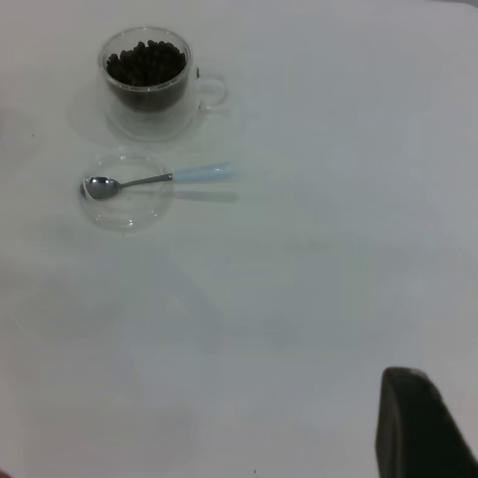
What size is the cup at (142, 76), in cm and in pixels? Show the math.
Actual size ≈ 11.2 cm
Opposite edges: (107, 40), (188, 124)
Size in the image = sqrt((188 - 107)^2 + (124 - 40)^2) = 117 px
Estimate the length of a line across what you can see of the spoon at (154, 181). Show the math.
Actual size ≈ 14.4 cm
Opposite edges: (85, 189), (233, 173)
Size in the image = sqrt((233 - 85)^2 + (189 - 173)^2) = 149 px
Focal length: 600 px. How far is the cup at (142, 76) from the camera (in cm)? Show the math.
Distance = focal length * actual size / size in the image = 600 * 11.2 / 117 = 57.4 cm
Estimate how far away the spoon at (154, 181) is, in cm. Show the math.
Distance = focal length * actual size / size in the image = 600 * 14.4 / 149 = 58.0 cm
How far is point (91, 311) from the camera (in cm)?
51.7
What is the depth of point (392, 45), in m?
0.693
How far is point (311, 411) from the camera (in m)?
0.475
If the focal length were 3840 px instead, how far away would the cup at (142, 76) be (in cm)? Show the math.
Distance = focal length * actual size / size in the image = 3840 * 11.2 / 117 = 367.6 cm
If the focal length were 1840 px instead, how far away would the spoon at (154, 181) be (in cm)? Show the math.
Distance = focal length * actual size / size in the image = 1840 * 14.4 / 149 = 177.8 cm
